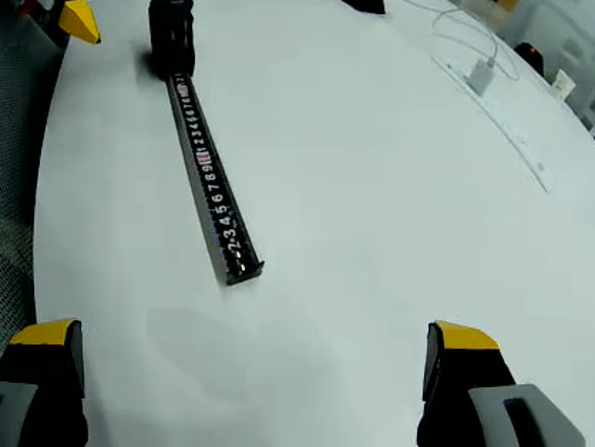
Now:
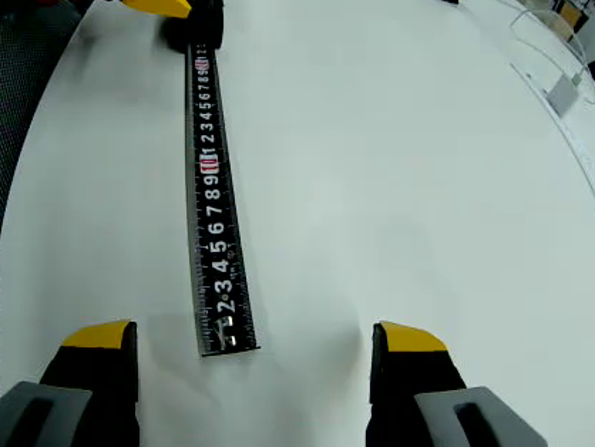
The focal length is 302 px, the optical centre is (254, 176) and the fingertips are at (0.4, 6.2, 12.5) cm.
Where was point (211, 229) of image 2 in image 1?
[222, 222]
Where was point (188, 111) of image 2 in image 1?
[181, 127]
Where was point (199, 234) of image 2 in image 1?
[215, 228]
